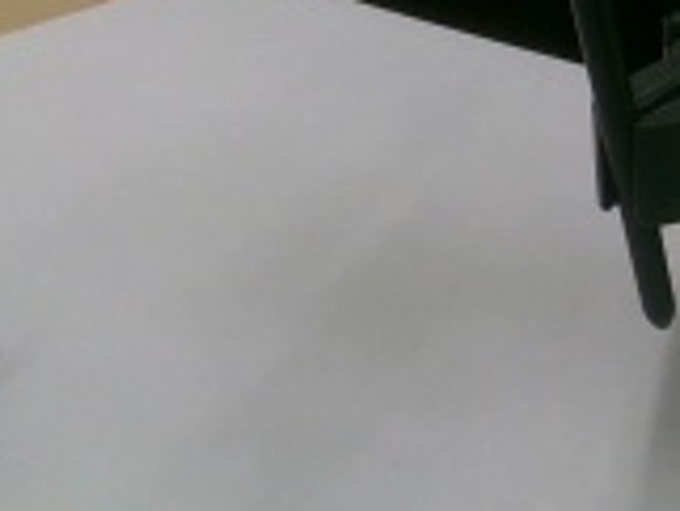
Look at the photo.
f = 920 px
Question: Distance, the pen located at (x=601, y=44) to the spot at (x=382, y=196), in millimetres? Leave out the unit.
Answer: 227

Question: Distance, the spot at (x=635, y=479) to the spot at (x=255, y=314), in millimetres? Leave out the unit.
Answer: 128

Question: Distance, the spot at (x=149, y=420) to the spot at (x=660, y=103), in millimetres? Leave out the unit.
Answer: 159

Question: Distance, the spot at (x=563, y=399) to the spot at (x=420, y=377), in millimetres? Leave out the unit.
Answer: 46

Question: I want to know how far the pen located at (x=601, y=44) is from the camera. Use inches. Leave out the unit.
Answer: 6.4

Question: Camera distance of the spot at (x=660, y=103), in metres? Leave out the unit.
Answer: 0.200

